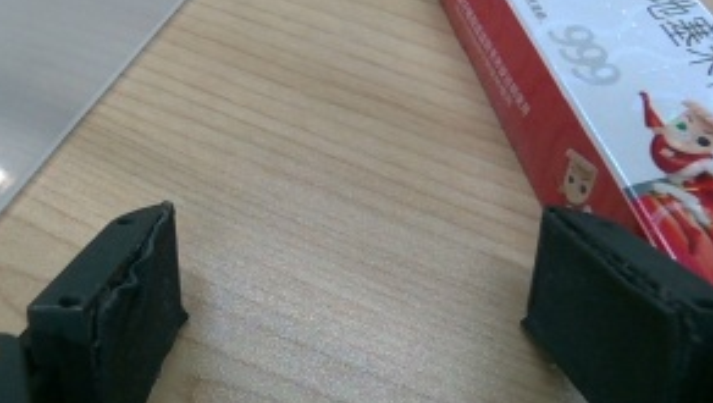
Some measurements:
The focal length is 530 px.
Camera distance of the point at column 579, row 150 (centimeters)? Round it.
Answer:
Looks like 10 centimeters.
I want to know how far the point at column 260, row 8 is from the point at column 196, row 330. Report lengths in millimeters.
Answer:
About 93 millimeters, straight-line.
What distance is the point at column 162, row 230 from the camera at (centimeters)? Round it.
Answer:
8 centimeters.
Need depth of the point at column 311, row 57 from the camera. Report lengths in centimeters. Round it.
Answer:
About 14 centimeters from the camera.
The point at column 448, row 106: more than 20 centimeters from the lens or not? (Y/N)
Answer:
N.
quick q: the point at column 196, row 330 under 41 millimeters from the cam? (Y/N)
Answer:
N.
